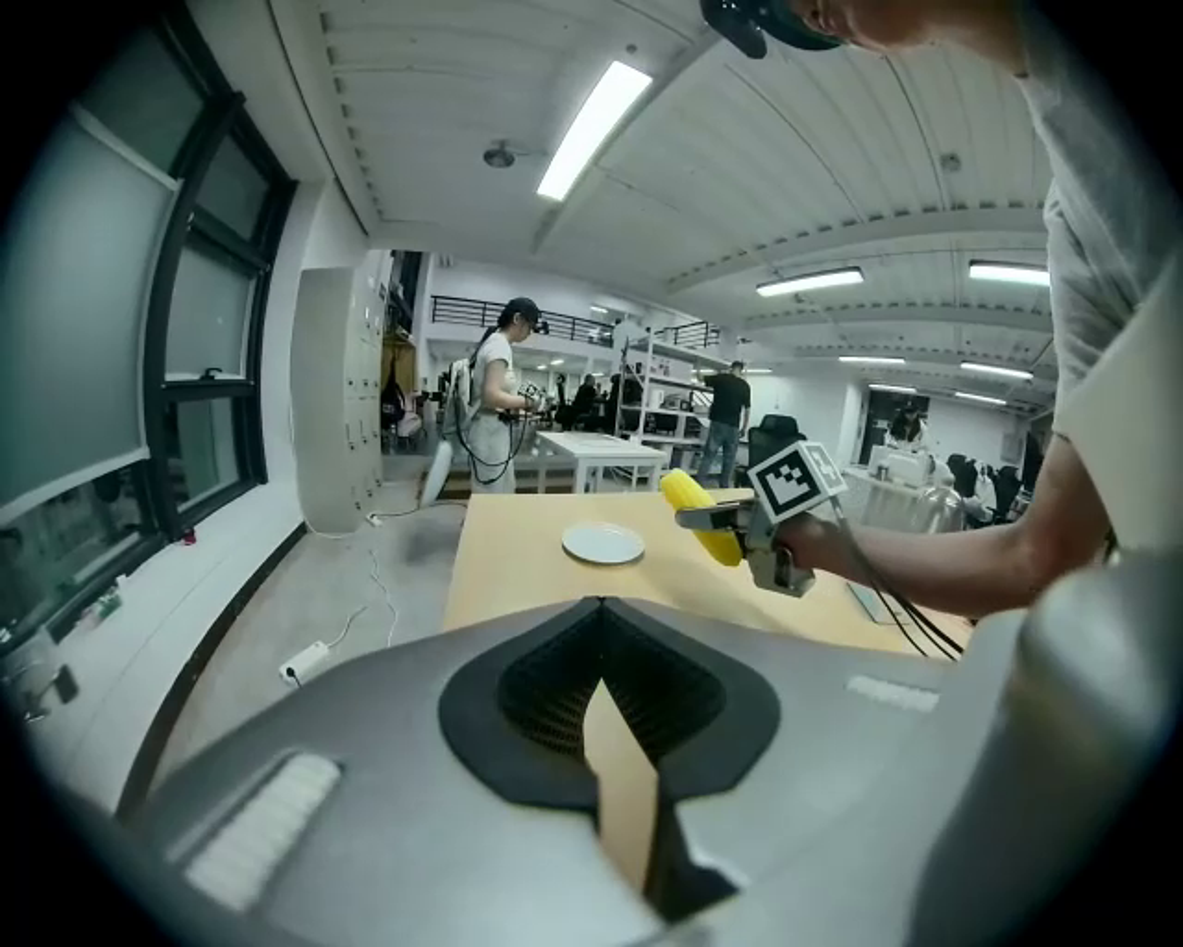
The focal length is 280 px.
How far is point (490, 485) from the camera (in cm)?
148.7
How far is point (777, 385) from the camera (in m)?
5.454
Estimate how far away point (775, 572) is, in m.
0.264
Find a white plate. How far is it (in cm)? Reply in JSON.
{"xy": [605, 542], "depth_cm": 49.9}
